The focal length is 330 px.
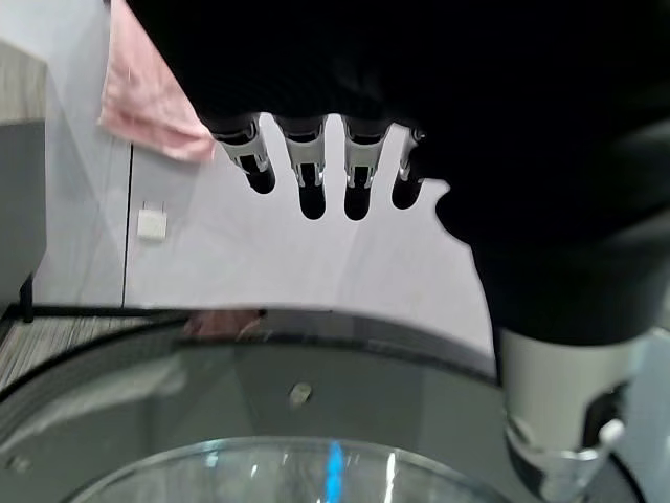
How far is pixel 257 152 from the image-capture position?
154 millimetres

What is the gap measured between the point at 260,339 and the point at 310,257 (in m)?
0.944

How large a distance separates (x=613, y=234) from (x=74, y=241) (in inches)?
43.65

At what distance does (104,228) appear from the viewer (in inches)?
34.45

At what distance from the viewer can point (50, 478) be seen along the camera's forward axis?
0.126 metres

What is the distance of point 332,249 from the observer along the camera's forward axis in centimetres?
106.6

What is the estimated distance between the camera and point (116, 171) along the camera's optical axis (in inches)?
32.30

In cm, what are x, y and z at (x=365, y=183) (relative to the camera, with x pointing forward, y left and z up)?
(18.5, -1.3, 4.9)

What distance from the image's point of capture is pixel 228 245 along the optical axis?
976mm

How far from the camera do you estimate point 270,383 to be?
0.125 meters

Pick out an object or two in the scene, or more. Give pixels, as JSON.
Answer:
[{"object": "pink cloth", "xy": [147, 104]}]

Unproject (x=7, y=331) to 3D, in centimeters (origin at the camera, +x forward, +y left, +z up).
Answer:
(83.4, 85.6, -15.6)

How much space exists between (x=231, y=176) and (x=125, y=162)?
0.251 metres

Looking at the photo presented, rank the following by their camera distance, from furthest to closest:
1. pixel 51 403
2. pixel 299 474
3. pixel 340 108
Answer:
pixel 299 474, pixel 51 403, pixel 340 108

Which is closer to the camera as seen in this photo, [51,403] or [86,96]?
[51,403]

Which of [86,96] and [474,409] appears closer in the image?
[474,409]

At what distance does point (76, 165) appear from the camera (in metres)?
0.792

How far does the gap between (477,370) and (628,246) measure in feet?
0.249
